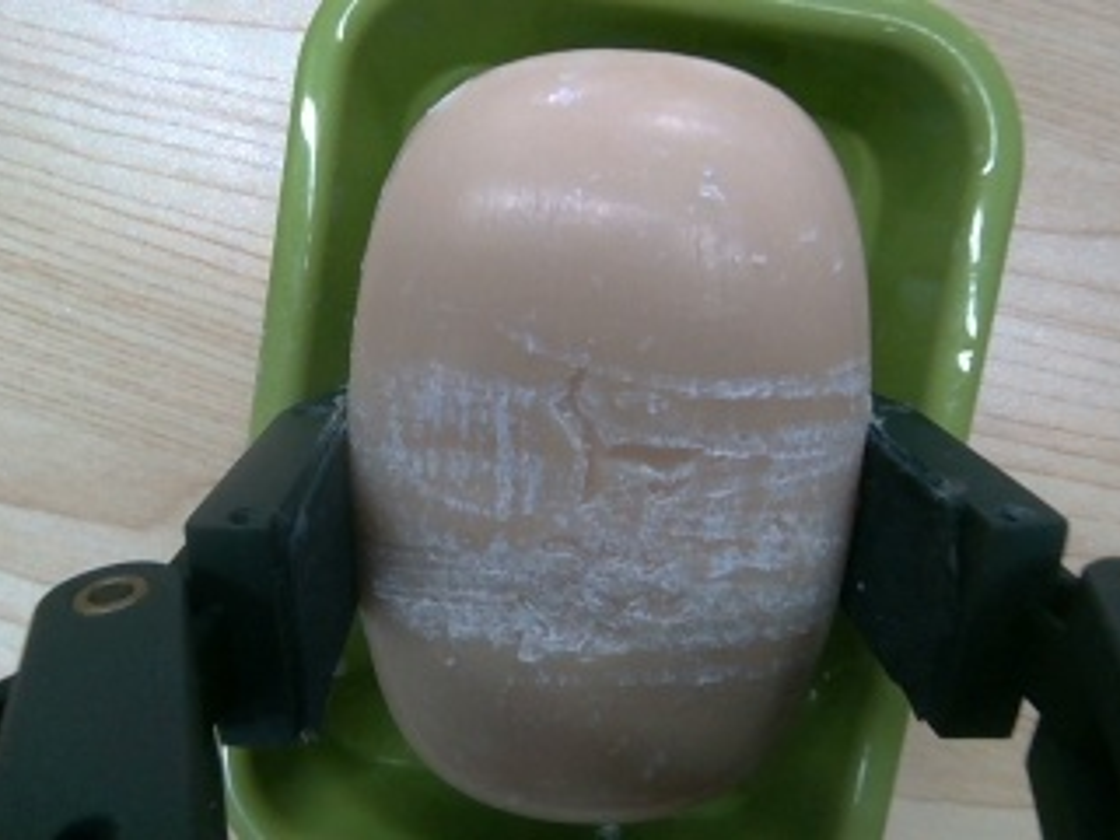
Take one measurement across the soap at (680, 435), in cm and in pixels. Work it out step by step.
Physical span ≈ 5.4 cm
Opposite edges: (351, 435), (862, 435)
Span in the image = 862 − 351 = 511 px
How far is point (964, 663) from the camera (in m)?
0.07
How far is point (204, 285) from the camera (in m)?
0.13
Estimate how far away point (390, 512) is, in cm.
7.9
